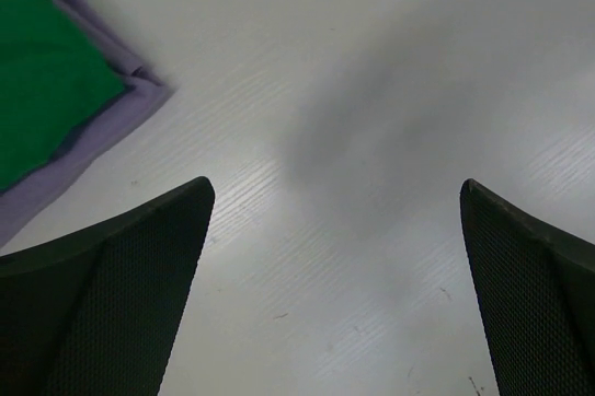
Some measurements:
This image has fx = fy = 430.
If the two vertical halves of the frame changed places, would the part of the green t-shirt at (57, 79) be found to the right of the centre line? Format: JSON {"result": "yes"}
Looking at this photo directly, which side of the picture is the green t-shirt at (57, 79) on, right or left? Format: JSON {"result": "left"}
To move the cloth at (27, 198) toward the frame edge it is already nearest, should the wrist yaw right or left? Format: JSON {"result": "right"}
